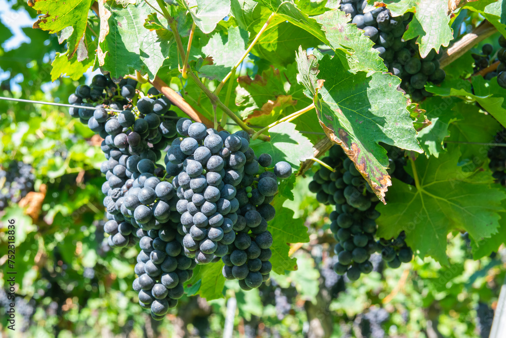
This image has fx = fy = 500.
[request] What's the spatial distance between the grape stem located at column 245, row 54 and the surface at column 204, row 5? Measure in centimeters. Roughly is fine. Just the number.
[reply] 6
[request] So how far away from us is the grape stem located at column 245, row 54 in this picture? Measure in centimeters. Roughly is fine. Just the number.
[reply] 43
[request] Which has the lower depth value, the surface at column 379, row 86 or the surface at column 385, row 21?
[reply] surface at column 379, row 86
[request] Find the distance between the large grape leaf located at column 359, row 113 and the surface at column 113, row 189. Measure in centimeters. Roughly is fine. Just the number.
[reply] 23
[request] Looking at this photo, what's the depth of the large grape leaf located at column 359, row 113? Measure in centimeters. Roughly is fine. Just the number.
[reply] 42
